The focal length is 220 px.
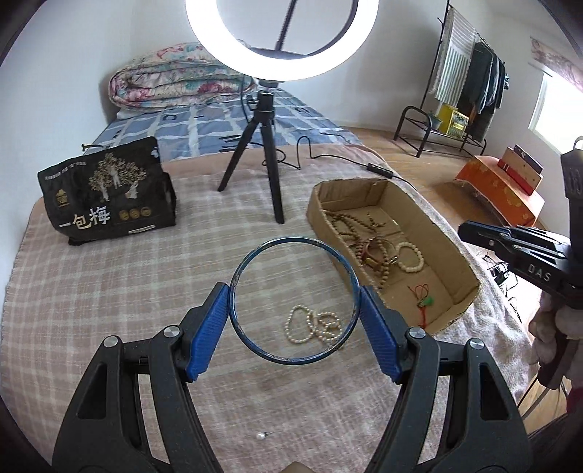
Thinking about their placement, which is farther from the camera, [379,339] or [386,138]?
[386,138]

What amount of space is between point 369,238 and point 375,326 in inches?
9.69

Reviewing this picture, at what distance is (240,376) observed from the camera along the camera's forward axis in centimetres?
18.8

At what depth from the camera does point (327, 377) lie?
0.648ft

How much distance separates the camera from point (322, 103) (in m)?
1.577

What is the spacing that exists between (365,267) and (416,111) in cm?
202.0

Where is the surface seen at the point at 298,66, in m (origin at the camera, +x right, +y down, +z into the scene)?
(0.009, -0.215, 0.239)

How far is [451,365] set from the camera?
0.183 ft

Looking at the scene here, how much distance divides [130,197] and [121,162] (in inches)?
2.16

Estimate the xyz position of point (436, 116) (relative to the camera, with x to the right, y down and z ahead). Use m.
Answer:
(1.349, -1.055, 1.588)

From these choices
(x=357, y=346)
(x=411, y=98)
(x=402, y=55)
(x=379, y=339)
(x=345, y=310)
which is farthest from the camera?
(x=411, y=98)

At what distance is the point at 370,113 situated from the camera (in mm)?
1763

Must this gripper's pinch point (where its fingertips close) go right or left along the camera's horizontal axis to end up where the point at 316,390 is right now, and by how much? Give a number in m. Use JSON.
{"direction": "right", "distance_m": 0.025}

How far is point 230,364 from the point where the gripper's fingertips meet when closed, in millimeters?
139

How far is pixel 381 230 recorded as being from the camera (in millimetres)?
362

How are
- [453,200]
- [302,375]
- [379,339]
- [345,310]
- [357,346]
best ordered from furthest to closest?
[453,200] > [345,310] > [357,346] > [302,375] > [379,339]

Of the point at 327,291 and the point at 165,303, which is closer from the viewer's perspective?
the point at 165,303

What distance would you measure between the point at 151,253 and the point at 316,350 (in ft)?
0.836

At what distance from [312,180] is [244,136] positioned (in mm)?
181

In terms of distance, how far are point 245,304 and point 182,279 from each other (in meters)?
0.089

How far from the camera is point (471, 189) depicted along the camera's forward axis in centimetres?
126.5

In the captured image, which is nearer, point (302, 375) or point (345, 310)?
point (302, 375)

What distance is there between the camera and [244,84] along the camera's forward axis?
2.916ft

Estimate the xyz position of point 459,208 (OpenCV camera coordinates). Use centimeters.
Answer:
(106.6, -13.3, 113.6)

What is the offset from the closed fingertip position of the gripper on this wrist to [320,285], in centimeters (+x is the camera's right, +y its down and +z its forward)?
(3.6, 3.8, 15.0)

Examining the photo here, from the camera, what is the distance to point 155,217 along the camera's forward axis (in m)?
0.290

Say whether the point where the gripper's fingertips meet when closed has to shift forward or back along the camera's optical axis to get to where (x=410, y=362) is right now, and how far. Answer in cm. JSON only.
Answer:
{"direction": "back", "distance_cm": 7.0}
